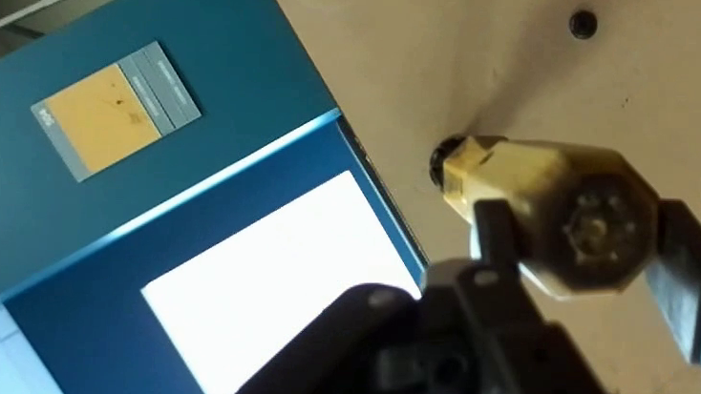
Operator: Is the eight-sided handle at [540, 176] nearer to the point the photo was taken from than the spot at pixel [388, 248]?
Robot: Yes.
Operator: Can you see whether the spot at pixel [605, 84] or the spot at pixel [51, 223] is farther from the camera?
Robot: The spot at pixel [51, 223].
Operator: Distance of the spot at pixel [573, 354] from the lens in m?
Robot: 0.095 m.
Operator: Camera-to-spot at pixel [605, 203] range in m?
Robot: 0.146 m.
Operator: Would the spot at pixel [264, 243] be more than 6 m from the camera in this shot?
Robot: No.
